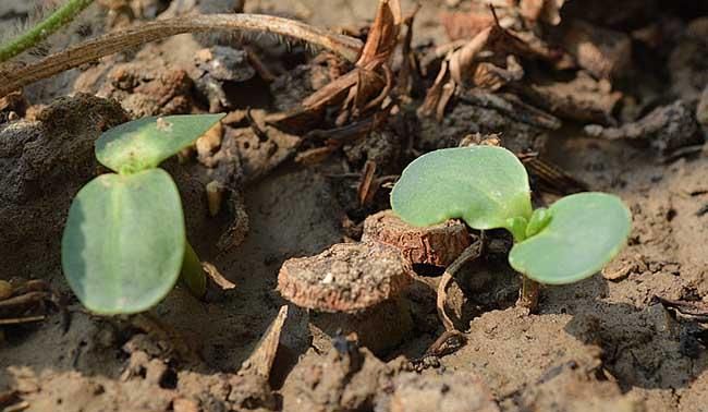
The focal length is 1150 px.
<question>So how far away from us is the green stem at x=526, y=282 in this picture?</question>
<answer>Approximately 7.8 in.</answer>
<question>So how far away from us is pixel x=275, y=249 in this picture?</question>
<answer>Approximately 8.6 in.</answer>
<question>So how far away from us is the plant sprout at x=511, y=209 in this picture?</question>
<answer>Approximately 7.4 in.</answer>
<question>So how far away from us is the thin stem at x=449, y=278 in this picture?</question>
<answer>Approximately 8.1 in.</answer>
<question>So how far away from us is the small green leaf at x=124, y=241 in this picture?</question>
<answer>Approximately 6.9 in.</answer>
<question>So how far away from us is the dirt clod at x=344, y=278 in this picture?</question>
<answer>Approximately 7.3 in.</answer>
